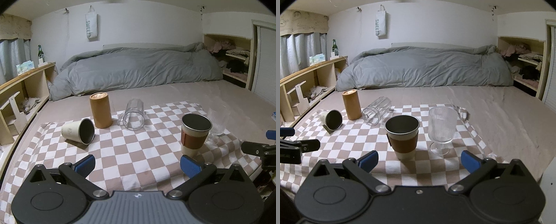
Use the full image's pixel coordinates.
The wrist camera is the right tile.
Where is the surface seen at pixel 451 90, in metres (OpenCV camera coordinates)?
(0.257, -0.256, 1.065)

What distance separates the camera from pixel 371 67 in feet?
3.474

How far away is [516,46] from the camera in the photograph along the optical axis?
111.6cm

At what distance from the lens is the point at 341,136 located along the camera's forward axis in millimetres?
408

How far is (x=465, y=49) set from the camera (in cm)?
130.1

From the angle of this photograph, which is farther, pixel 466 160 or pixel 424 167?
pixel 424 167

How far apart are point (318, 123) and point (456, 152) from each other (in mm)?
613

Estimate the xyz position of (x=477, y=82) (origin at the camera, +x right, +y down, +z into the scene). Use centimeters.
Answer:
(56.8, -37.1, 115.1)

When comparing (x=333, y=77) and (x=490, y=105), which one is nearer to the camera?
(x=490, y=105)

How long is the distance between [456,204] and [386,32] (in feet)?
5.224

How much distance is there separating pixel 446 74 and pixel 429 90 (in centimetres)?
26.1

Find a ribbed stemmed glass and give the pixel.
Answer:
(442,130)

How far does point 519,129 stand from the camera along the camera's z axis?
1.780 feet

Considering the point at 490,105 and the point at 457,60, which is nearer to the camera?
the point at 490,105

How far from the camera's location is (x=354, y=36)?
113.5 cm

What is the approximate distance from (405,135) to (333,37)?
170.3cm

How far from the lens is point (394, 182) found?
286 mm

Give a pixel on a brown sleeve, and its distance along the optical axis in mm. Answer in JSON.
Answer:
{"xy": [403, 146], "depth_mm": 297}

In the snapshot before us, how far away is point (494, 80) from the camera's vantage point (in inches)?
44.74
